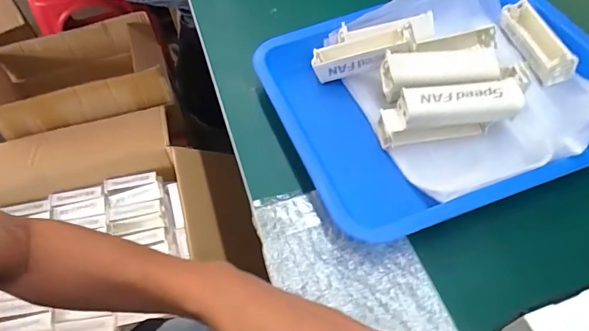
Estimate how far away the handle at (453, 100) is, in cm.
39.1
